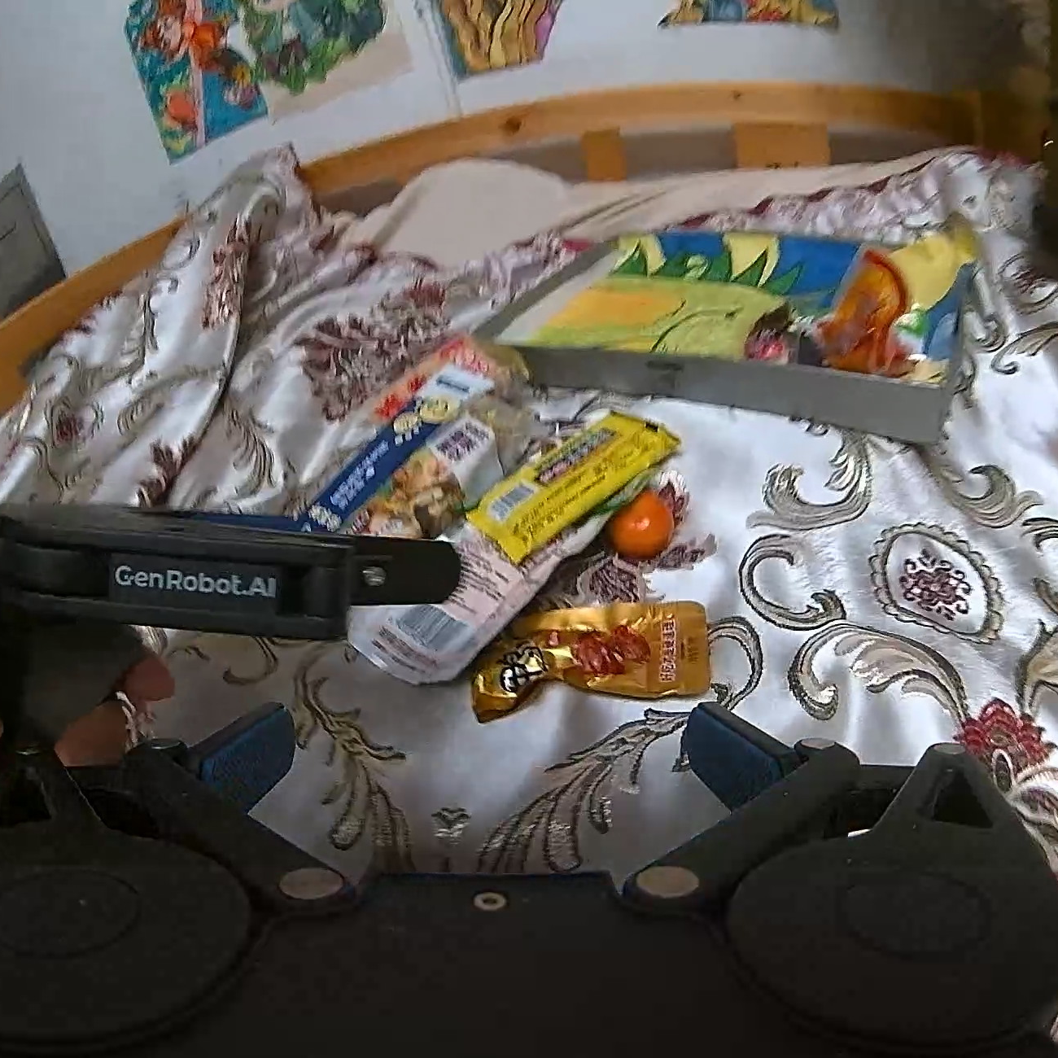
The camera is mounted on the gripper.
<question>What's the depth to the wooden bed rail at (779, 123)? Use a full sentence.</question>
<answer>The wooden bed rail at (779, 123) is at a depth of 0.515 meters.</answer>
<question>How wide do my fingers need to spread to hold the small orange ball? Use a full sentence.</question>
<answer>Width-wise, the small orange ball comes in at 0.035 meters.</answer>
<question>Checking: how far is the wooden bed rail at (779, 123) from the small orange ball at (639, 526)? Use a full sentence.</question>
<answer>The small orange ball at (639, 526) lies at a distance from the wooden bed rail at (779, 123) of about 0.609 meters.</answer>
